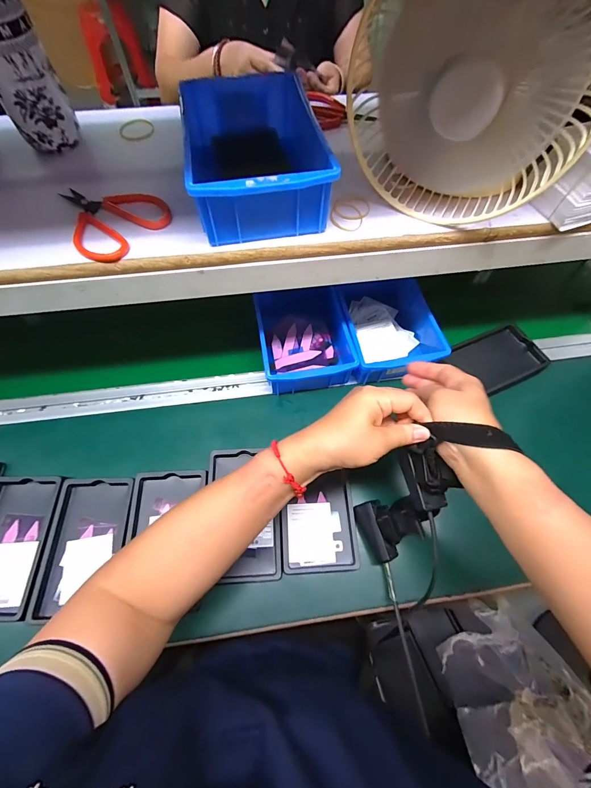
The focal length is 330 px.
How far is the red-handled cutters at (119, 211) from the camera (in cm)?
34.6
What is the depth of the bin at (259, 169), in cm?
34.7
